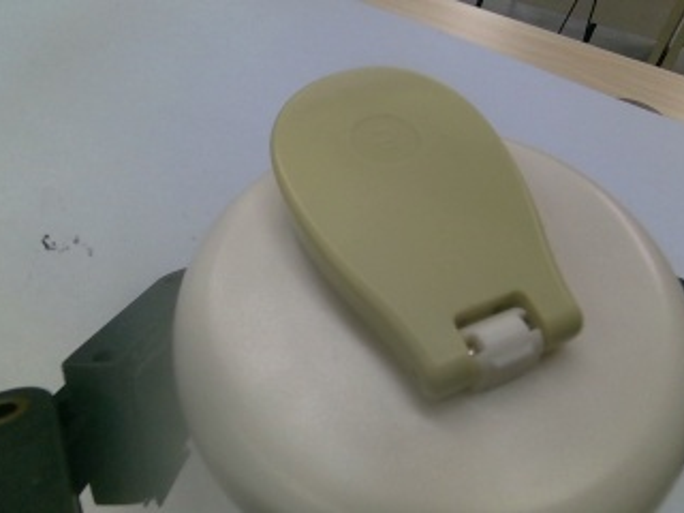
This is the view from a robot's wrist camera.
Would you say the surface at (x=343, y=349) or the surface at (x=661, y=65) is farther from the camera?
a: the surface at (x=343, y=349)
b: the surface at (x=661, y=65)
b: the surface at (x=661, y=65)
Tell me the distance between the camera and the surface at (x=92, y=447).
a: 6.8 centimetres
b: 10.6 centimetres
a: 6.8 centimetres
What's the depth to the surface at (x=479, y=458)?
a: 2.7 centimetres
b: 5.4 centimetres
b: 5.4 centimetres
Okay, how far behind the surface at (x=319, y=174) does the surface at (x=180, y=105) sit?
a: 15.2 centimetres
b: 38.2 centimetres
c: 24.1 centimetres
c: 24.1 centimetres
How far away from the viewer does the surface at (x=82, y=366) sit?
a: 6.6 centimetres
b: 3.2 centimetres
a: 6.6 centimetres
